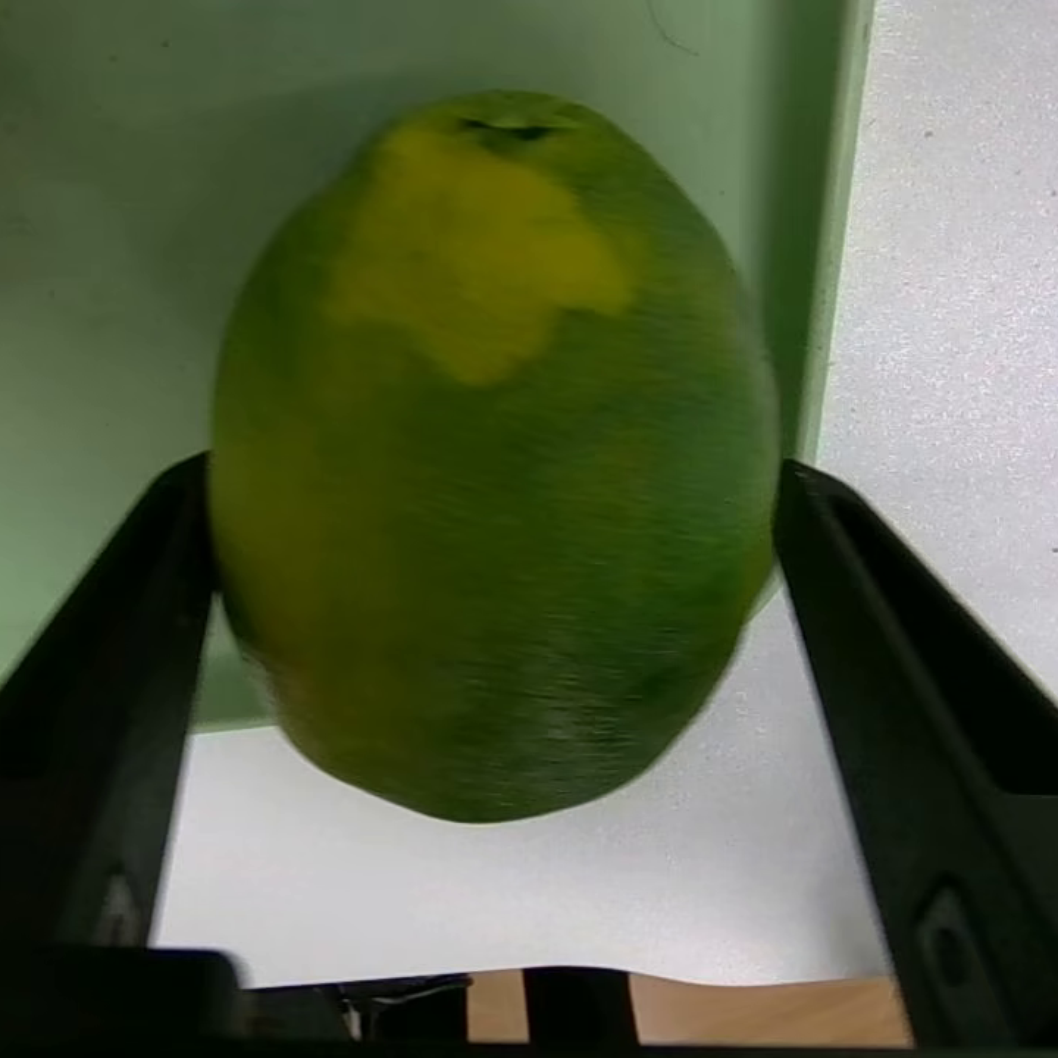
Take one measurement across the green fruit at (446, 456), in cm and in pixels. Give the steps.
True size ≈ 6.0 cm
Opposite edges: (212, 456), (778, 456)
Size in pixels = 778 - 212 = 566 px
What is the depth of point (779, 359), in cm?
13.8
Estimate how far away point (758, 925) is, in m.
0.25
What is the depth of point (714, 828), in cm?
21.9
